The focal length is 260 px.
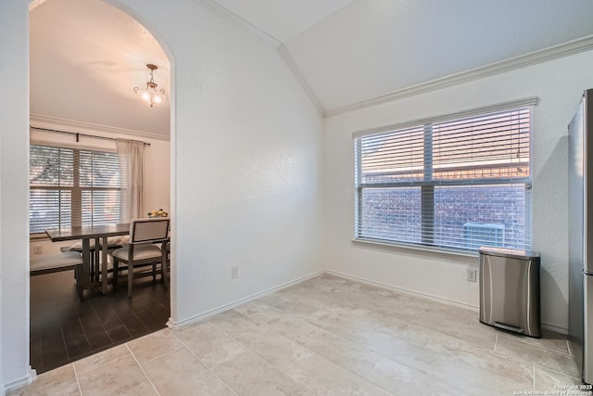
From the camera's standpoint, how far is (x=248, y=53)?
9.48 ft

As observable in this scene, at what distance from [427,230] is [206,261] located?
250 centimetres

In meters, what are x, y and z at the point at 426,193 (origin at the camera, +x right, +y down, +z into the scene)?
(1.54, -0.05, 3.01)

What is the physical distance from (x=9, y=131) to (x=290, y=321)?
2.47 metres

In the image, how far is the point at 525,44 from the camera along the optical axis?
2299 millimetres

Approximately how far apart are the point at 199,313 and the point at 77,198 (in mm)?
3793

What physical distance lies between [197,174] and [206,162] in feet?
0.50

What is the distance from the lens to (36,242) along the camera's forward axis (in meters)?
4.18

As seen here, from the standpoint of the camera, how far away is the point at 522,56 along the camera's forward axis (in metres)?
2.36

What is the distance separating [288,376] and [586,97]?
2523mm

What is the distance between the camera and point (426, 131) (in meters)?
3.01

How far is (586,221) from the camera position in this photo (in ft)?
5.08

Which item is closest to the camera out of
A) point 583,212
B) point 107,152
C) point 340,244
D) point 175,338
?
point 583,212

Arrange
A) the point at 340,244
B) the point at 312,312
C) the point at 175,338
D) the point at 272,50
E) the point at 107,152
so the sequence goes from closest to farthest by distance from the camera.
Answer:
1. the point at 175,338
2. the point at 312,312
3. the point at 272,50
4. the point at 340,244
5. the point at 107,152

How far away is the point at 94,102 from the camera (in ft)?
13.7

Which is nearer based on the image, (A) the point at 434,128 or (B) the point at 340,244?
(A) the point at 434,128

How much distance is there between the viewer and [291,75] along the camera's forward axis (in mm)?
3441

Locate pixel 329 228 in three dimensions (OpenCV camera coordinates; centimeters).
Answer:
(50, 47, 391)

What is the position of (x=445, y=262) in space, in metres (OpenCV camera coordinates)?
(1.65, 0.72, 2.84)

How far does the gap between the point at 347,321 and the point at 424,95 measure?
2.63 meters

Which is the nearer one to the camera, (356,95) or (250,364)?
(250,364)

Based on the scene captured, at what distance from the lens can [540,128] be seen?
2314 mm

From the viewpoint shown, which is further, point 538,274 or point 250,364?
point 538,274
